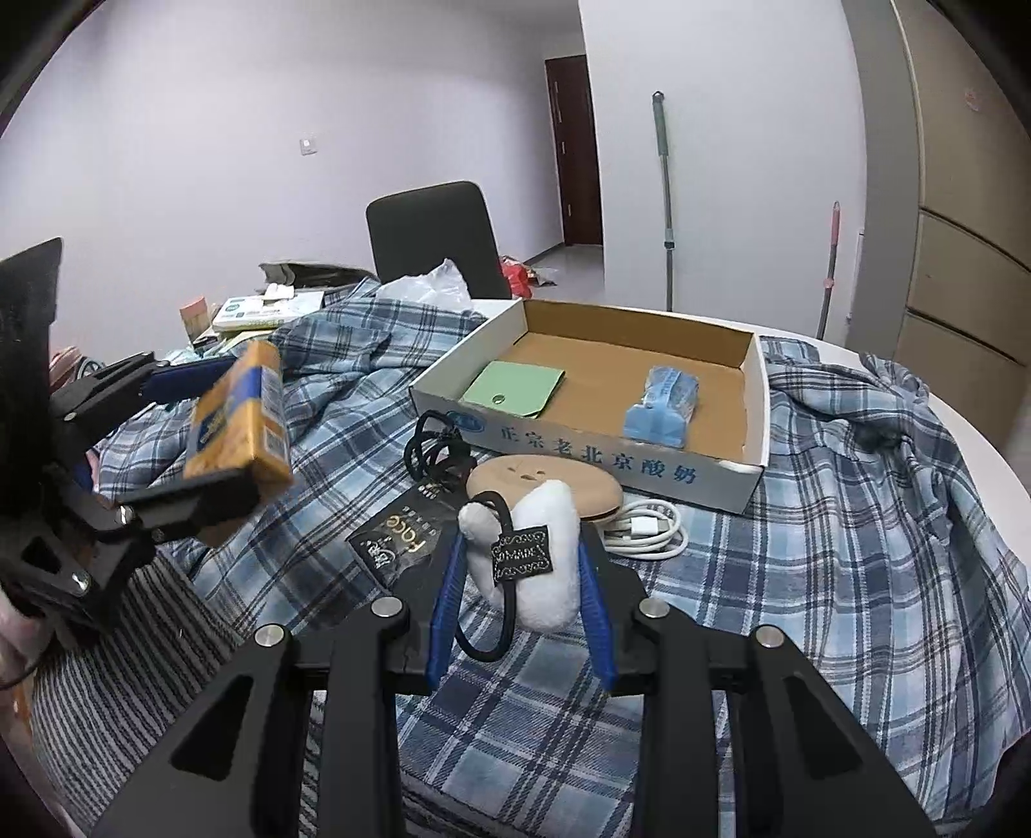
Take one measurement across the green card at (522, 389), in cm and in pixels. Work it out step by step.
Actual size ~ 7.2 cm
Opposite edges: (471, 383), (554, 394)
Size in pixels = sqrt((554 - 471)**2 + (394 - 383)**2) = 84 px
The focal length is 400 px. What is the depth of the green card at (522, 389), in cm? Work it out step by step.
Distance = focal length * actual size / size in pixels = 400 * 7.2 / 84 = 34.3 cm
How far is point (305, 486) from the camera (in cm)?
25.2
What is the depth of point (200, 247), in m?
1.054
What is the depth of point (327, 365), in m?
0.379
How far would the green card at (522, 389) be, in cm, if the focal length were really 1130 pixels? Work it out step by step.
Distance = focal length * actual size / size in pixels = 1130 * 7.2 / 84 = 96.9 cm
